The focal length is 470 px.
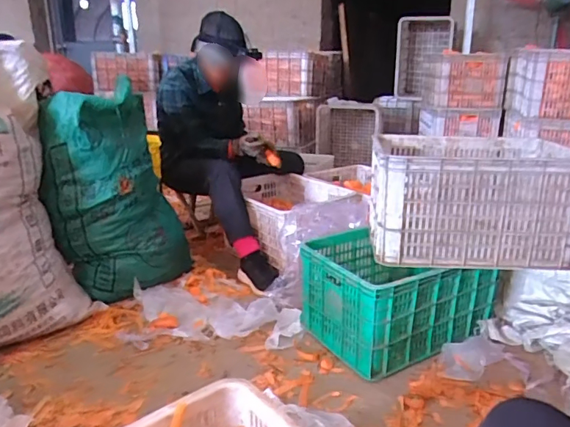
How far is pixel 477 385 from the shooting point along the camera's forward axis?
1080 mm

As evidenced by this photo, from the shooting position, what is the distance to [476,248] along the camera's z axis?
3.661 ft

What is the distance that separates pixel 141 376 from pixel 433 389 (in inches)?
27.78

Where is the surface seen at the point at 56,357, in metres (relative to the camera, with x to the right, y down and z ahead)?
(-0.589, 0.375, 1.268)

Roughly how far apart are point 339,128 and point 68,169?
1.726 metres

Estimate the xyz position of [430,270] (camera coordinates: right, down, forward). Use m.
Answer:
(0.355, 0.138, 1.114)

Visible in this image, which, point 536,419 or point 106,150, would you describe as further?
point 106,150

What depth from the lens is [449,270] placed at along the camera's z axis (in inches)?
44.61

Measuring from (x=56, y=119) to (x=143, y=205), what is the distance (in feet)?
1.118

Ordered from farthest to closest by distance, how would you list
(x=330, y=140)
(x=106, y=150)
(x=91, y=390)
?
(x=330, y=140) > (x=106, y=150) > (x=91, y=390)

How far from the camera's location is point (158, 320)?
1.390m

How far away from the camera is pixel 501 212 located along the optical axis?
1.079m

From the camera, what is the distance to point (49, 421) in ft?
3.414

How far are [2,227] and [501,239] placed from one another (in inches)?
49.22

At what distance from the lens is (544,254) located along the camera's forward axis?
108.7cm

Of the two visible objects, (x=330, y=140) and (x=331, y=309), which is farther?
(x=330, y=140)

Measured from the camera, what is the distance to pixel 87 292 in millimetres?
1501

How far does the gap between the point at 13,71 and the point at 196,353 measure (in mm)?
865

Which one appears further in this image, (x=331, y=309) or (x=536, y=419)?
(x=331, y=309)

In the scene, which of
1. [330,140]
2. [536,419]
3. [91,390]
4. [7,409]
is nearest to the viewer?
[536,419]

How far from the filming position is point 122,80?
143.2cm

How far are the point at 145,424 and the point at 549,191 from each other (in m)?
0.958

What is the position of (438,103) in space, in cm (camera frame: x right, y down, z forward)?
(75.8, -54.7, 226.2)
